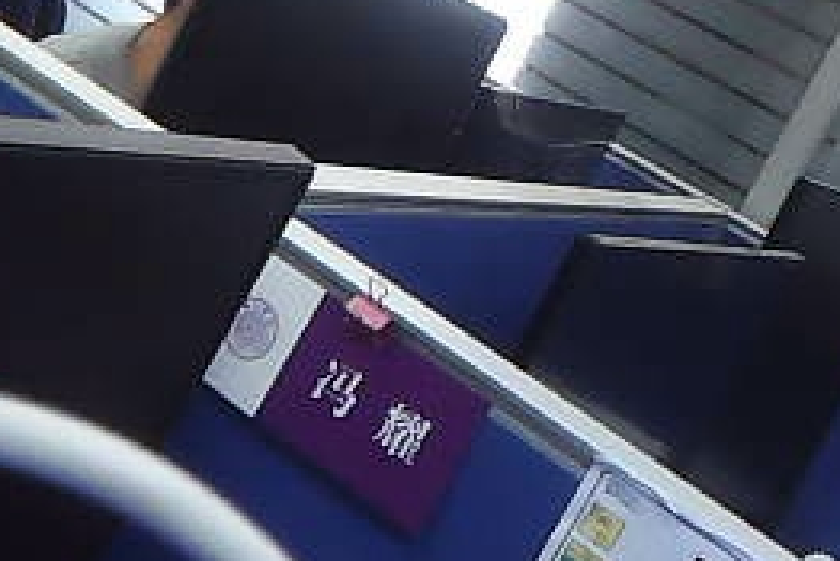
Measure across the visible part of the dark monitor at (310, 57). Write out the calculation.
Actual size ≈ 27.5 cm
Edge pixels: (195, 3), (456, 125)
Size in pixels = sqrt((456 - 195)^2 + (125 - 3)^2) = 288 px
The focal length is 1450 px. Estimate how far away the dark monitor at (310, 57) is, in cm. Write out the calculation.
Depth = focal length * actual size / size in pixels = 1450 * 27.5 / 288 = 138.5 cm
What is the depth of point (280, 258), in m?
0.820
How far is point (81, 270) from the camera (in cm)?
49.3
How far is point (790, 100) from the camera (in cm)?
193.5
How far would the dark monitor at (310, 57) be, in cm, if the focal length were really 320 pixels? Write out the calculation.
Depth = focal length * actual size / size in pixels = 320 * 27.5 / 288 = 30.6 cm
